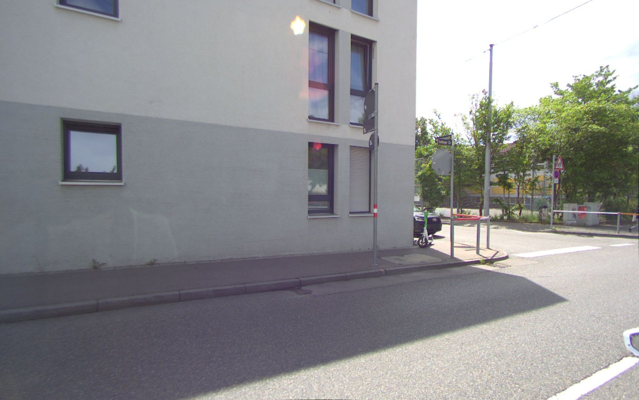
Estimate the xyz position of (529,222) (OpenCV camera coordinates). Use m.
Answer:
(12.08, 1.15, 19.08)

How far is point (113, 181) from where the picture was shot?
6.01 meters

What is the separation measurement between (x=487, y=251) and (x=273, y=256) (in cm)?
608

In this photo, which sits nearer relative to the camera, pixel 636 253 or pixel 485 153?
pixel 636 253

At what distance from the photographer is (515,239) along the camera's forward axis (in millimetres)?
12806

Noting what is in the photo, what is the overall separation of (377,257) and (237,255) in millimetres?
3219

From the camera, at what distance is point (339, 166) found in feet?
28.1

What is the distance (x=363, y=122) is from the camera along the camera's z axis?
7.44 meters

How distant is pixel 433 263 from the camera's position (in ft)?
25.3

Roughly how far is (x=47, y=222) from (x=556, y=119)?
2419 cm

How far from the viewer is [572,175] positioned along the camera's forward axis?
70.7 feet

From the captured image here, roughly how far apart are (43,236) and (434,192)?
2336 centimetres

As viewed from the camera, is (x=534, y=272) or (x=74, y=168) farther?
(x=534, y=272)

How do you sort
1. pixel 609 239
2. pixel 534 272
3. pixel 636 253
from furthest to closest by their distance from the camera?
pixel 609 239, pixel 636 253, pixel 534 272

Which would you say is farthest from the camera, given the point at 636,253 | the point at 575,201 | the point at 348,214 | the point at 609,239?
the point at 575,201

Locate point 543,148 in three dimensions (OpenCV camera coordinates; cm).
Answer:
(1517, -356, 2244)

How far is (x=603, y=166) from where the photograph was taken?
2200 cm

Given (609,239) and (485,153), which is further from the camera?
(485,153)

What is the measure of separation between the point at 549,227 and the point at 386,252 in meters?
13.1

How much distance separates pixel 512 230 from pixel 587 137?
15204 millimetres

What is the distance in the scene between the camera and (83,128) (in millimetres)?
6245

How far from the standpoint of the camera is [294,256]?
7487mm

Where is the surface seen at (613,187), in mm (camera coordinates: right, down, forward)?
(25538, -1237, 28717)
